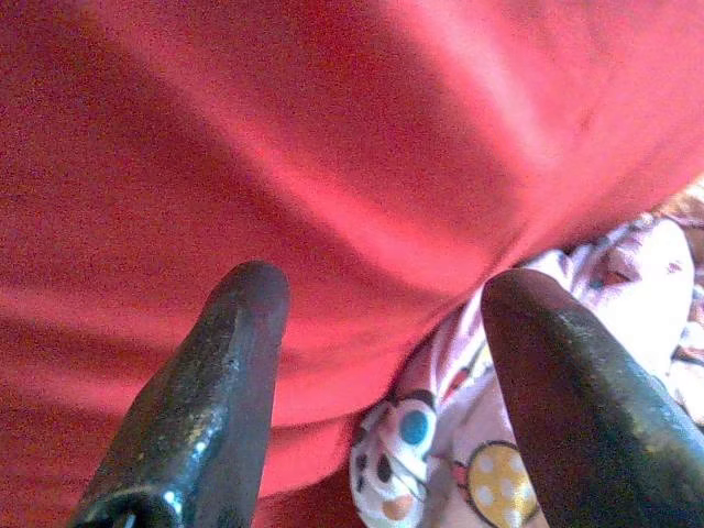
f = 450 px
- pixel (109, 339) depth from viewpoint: 5 inches
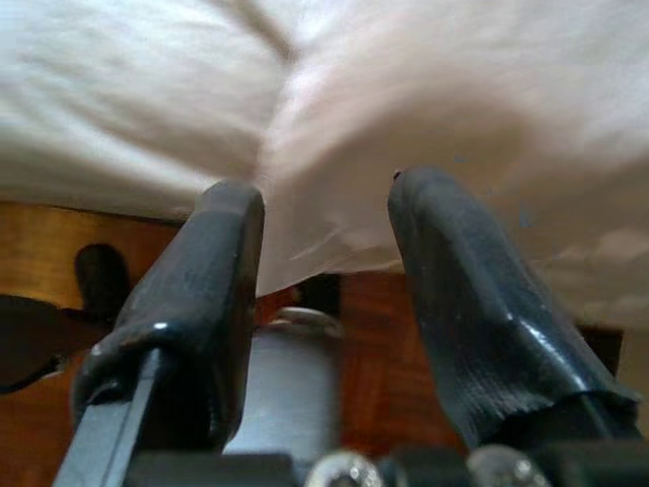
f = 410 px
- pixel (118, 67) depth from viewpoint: 7 inches
